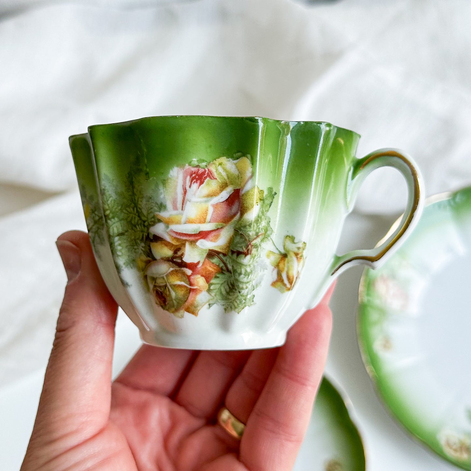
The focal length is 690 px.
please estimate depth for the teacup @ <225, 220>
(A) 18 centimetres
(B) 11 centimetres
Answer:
A
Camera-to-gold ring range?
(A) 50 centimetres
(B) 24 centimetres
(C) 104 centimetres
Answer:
B
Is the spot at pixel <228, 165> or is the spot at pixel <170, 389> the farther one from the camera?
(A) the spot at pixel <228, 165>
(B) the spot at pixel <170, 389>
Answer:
B
